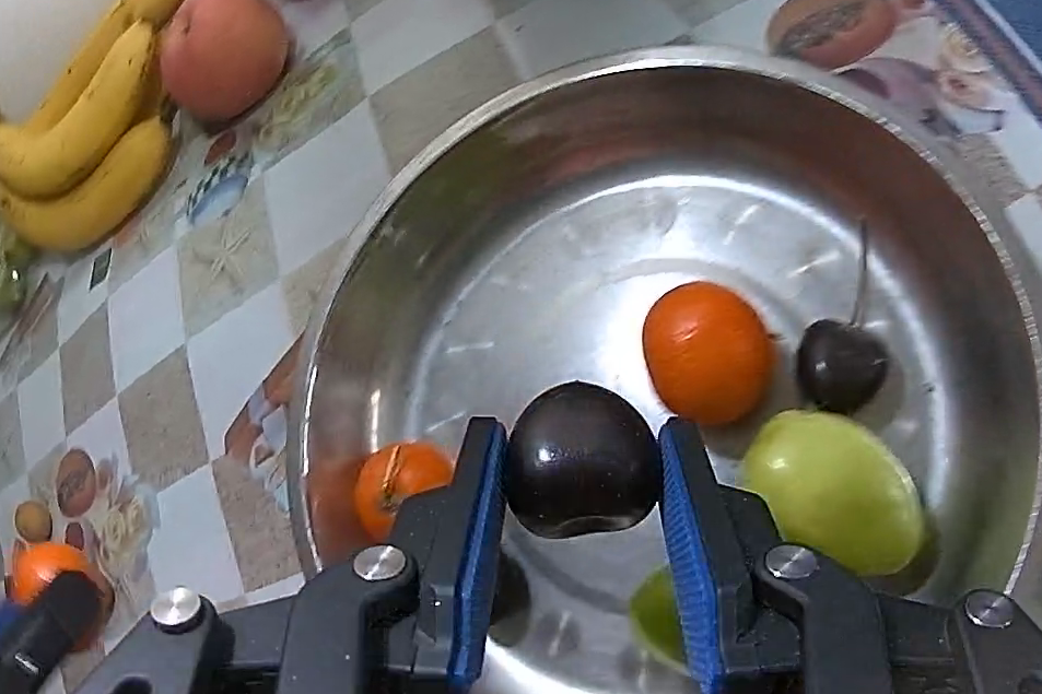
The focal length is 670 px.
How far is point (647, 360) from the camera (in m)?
0.180
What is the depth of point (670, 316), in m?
0.175
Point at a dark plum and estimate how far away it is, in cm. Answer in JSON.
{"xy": [580, 473], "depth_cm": 10.8}
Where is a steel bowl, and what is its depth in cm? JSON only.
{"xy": [402, 212], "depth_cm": 22.6}
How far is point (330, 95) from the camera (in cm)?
30.3
